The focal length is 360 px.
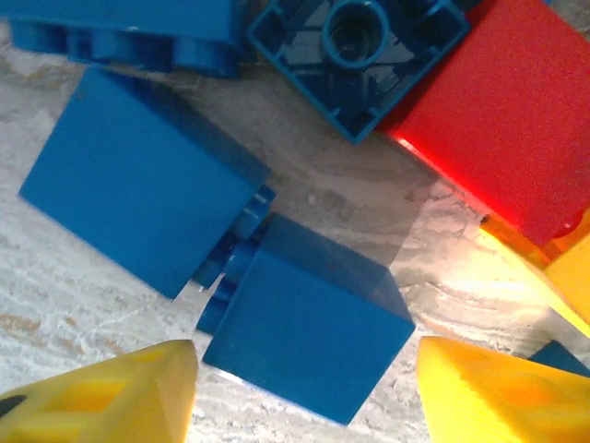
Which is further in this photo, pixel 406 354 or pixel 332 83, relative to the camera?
pixel 406 354

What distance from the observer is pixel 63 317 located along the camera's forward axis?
117 mm

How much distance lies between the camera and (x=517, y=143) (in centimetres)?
6.7

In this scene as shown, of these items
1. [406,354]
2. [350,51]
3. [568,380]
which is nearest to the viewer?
[568,380]

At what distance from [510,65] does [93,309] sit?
0.129m

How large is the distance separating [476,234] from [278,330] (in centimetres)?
6.5

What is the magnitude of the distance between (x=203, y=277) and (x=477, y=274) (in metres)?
0.079

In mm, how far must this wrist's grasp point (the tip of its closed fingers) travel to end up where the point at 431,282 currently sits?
45

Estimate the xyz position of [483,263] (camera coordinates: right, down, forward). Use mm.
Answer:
(54, 12, 106)

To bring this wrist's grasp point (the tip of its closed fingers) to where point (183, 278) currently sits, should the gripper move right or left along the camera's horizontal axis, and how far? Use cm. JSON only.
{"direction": "left", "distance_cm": 2.6}

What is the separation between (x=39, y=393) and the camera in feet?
0.212

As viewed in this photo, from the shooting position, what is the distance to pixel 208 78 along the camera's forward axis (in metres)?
0.095

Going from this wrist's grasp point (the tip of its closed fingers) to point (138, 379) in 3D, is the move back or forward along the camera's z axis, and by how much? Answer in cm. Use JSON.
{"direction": "back", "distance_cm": 2.4}

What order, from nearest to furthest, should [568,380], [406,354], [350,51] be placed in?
[568,380]
[350,51]
[406,354]

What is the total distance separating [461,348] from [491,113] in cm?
5.0

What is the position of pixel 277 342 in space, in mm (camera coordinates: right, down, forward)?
(-5, 25, 76)

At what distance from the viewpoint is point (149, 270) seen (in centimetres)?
7.6

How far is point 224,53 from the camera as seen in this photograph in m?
0.072

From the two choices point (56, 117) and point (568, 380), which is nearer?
point (568, 380)

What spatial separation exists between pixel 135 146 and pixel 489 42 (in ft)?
0.221

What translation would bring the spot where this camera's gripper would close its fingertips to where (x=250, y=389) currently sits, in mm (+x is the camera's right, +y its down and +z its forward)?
(-18, 22, 29)

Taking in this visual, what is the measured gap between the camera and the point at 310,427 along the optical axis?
126 millimetres

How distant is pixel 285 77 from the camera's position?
94mm

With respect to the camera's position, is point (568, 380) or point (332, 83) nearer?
point (568, 380)

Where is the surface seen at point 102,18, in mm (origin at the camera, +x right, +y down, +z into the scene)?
(-35, -36, 63)

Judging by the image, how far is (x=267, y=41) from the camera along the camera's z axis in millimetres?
81

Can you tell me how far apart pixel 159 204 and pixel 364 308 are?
47mm
